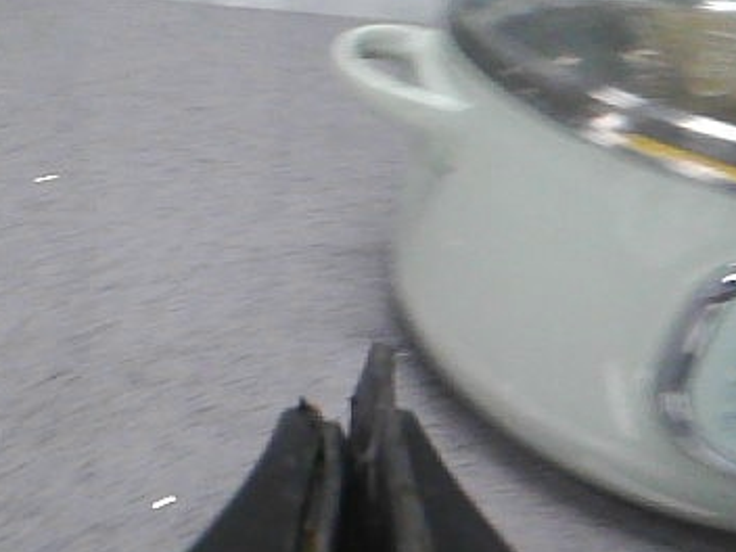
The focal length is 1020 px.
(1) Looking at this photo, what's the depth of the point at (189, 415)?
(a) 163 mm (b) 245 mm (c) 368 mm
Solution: c
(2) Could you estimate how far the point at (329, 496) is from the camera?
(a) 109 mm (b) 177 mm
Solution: a
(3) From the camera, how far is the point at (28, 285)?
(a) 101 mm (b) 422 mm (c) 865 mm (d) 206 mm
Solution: b
